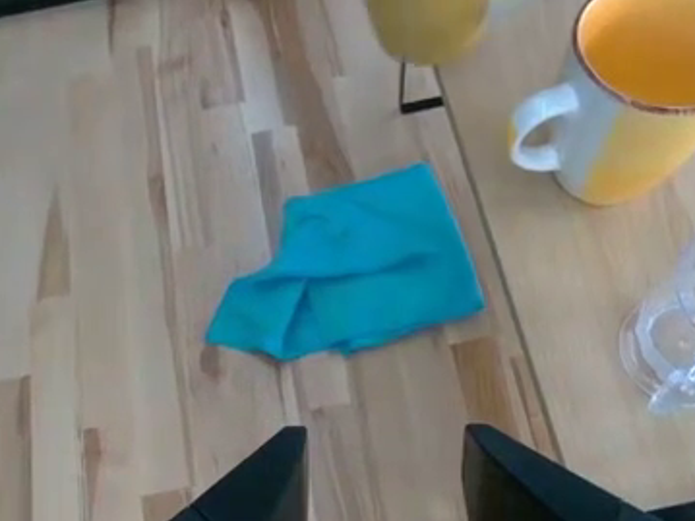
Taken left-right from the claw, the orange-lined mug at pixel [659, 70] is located 16.4 cm right.
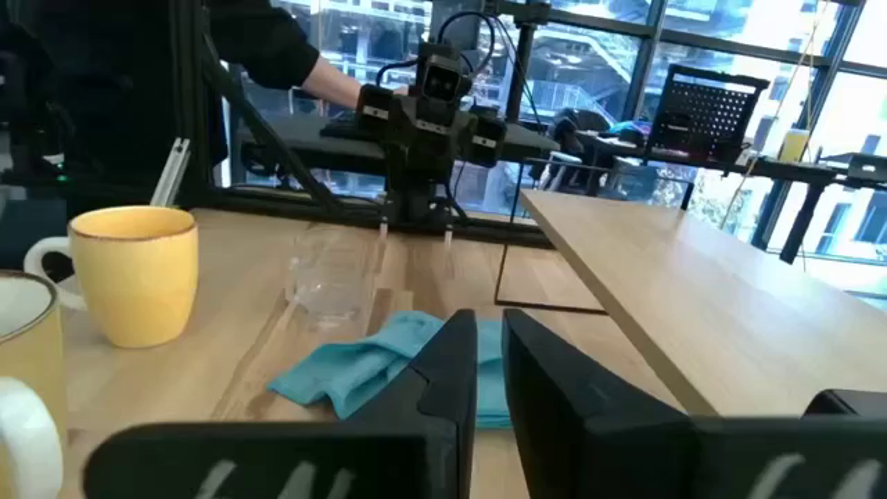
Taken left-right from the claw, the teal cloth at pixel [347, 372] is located 9.5 cm left.
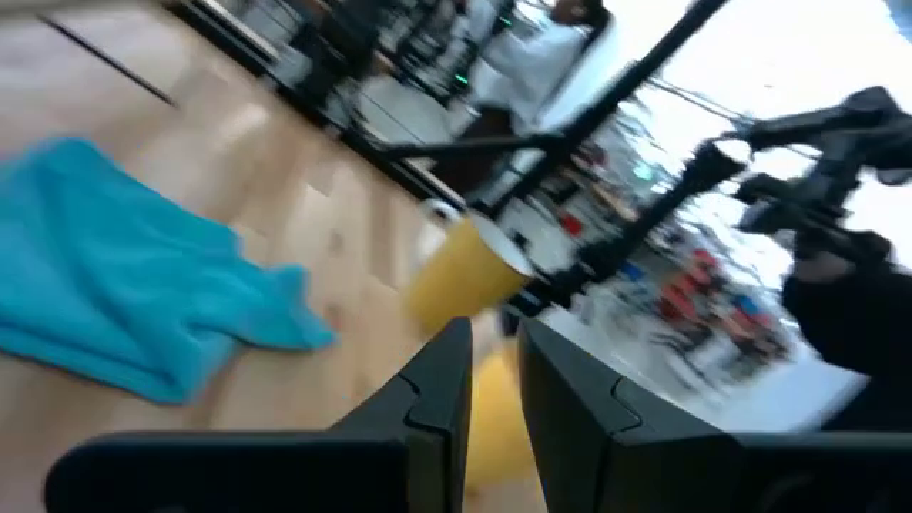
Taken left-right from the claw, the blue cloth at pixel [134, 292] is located 18.8 cm left.
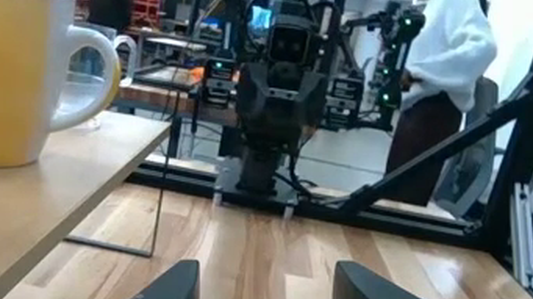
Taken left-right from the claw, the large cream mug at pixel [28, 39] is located 11.7 cm left.
